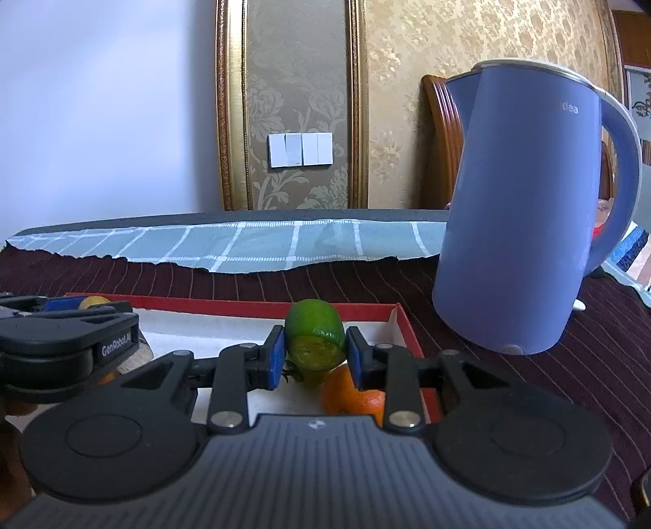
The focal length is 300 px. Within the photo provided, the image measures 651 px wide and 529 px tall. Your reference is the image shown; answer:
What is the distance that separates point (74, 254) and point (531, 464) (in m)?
0.59

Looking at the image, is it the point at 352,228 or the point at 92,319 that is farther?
the point at 352,228

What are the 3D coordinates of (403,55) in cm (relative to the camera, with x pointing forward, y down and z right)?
(79.4, -65.4, 28.5)

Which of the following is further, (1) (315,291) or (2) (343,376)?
(1) (315,291)

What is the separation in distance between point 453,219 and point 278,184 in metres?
0.62

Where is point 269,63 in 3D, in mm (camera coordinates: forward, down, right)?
(671, -506, -119)

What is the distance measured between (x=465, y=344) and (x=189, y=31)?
3.139 feet

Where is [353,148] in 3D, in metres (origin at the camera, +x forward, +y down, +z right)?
(0.820, -0.311, 0.109)

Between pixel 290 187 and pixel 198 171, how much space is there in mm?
276

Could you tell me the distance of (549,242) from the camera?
6.84 inches

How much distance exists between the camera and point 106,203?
75.8cm

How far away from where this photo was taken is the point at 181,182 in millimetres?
809

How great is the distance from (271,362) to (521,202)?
0.20 meters

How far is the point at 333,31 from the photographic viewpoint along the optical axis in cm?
67.2

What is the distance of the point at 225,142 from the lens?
70.6 cm

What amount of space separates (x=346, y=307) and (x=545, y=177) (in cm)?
17.8

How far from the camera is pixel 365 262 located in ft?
1.13

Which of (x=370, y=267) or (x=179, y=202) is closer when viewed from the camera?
(x=370, y=267)

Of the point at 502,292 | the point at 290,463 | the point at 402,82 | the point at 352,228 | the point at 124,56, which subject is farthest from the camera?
the point at 402,82

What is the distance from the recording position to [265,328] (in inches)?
9.09

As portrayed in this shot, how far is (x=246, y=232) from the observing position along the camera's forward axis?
1.492 ft

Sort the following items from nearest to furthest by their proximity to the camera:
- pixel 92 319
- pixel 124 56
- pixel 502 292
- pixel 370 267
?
pixel 92 319, pixel 502 292, pixel 370 267, pixel 124 56

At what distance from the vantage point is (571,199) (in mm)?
158
